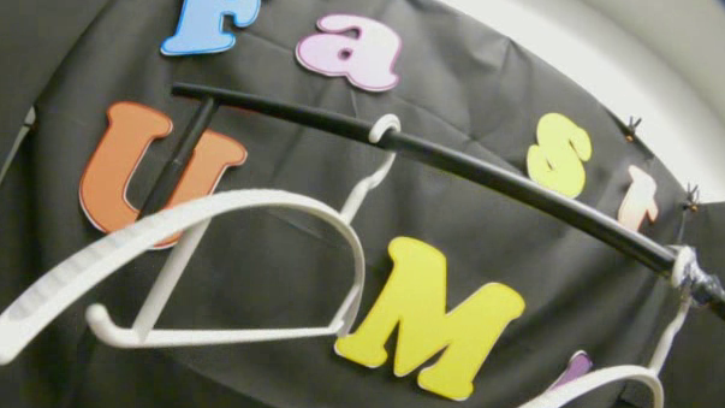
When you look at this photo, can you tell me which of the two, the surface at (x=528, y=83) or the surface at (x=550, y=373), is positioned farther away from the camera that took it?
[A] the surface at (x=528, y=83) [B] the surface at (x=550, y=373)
A
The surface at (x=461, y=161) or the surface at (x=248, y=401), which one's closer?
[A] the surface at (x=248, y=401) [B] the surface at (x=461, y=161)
B
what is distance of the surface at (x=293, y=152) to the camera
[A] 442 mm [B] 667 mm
B
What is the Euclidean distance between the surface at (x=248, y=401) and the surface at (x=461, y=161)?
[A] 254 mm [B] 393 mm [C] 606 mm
C
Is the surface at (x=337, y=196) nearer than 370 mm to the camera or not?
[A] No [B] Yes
A
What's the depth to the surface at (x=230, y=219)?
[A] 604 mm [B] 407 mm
A
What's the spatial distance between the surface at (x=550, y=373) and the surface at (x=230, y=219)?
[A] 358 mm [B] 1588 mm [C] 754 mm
C
